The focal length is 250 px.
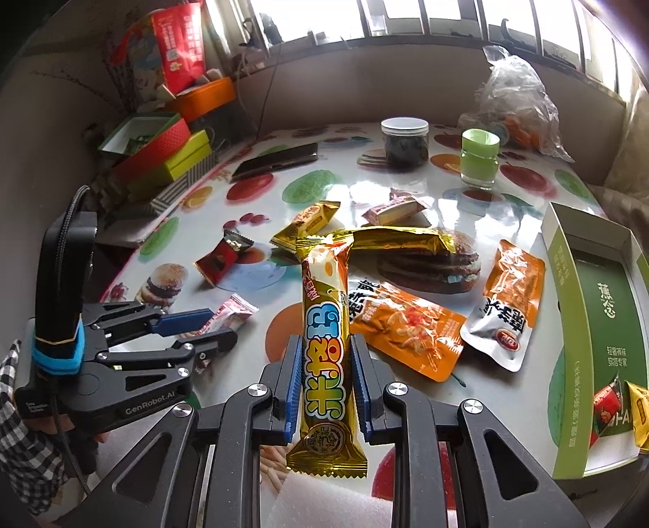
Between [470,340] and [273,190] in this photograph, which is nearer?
[470,340]

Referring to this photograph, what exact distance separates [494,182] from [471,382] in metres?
0.268

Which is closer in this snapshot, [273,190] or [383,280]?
[383,280]

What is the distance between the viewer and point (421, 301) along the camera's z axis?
0.575ft

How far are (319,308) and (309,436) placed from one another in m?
0.059

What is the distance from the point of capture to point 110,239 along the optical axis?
1.570 feet

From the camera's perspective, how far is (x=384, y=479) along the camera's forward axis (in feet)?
0.350

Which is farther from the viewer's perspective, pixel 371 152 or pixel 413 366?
pixel 371 152

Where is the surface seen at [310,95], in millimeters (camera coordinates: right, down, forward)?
(-32, -456, 509)

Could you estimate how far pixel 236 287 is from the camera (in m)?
0.232

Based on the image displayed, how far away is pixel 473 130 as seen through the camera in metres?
0.238

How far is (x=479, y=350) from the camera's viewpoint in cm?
13.6

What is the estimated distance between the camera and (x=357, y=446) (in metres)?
0.090

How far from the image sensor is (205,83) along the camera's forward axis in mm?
448

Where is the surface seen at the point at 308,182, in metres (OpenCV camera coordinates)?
(-0.022, -0.135, 0.339)

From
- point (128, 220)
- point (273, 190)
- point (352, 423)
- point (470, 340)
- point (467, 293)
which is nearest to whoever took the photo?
point (352, 423)

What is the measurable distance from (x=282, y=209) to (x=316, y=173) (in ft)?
0.313

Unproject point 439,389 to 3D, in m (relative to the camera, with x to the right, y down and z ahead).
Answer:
(0.073, 0.071, 0.135)

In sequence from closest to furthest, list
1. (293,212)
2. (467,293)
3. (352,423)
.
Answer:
(352,423)
(467,293)
(293,212)

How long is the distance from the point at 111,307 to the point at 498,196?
421mm

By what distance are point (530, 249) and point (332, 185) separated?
25.5 centimetres

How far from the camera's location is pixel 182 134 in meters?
0.416

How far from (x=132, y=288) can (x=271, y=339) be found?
25.4cm
